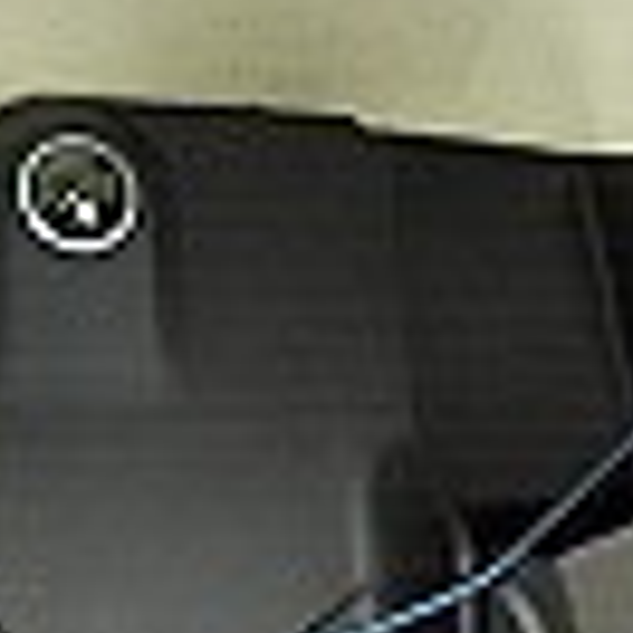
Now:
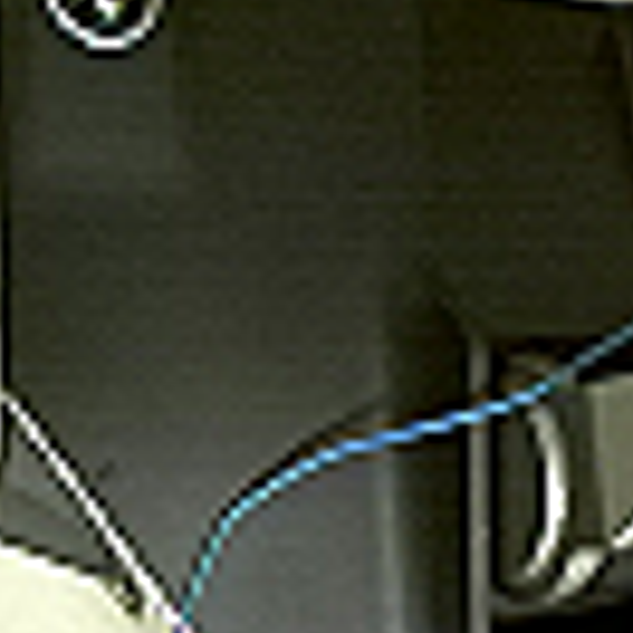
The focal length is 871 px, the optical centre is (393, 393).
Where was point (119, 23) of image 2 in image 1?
[100, 227]
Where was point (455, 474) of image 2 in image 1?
out of view
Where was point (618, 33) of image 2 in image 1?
[579, 184]
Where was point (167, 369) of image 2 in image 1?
[149, 577]
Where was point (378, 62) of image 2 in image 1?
[355, 244]
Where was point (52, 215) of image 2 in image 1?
[28, 426]
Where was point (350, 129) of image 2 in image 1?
[328, 314]
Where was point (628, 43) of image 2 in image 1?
[588, 194]
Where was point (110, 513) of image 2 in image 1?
out of view
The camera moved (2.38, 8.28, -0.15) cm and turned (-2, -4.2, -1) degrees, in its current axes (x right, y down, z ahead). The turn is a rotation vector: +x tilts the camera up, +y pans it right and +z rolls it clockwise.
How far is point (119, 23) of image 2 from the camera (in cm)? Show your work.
In image 1: (100, 227)
Lens distortion: small
Without the rotation = (100, 227) rotated by (2, 4.2, 1) degrees = (171, 195)
Parallax in y = 195 - 23 = 172 px
Pixels from centre = 195 - 393 = -198 px
Depth = (focal length * move down - pixels from centre * move ahead) / parallax = (871 * 8.28 - (-198) * (-0.15)) / 172 = (7211.88 - 29.7) / 172 = 7182.18 / 172 = 41.8 cm
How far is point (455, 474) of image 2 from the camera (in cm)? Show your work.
In image 1: out of view, so can't triangulate
Estimated depth ≈ 43.6 cm
